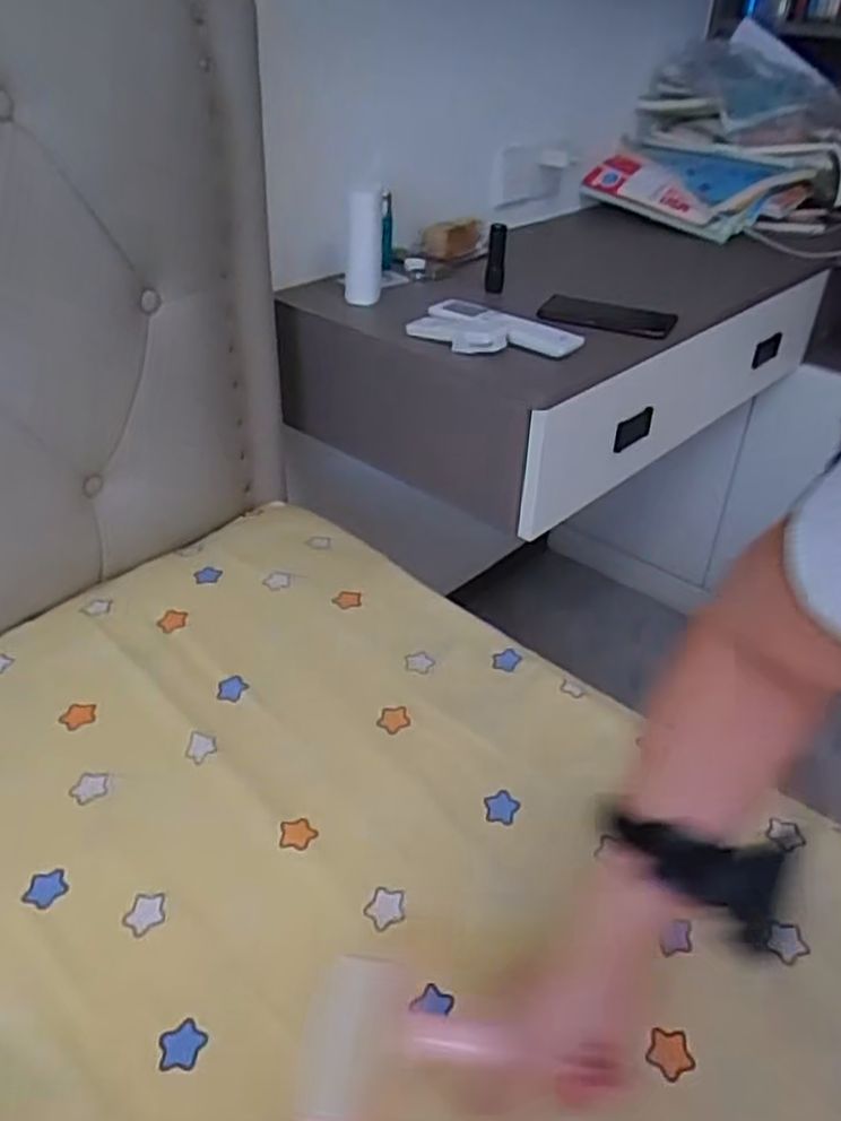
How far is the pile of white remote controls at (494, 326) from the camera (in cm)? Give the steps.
Opposite edges: (428, 308), (575, 352)
Physical size ≈ 18.0 cm
Apparent size = √((575 - 428)² + (352 - 308)²) = 153 px
Focal length ≈ 840 px
Depth = focal length · physical size / apparent size = 840 · 18.0 / 153 = 98.8 cm
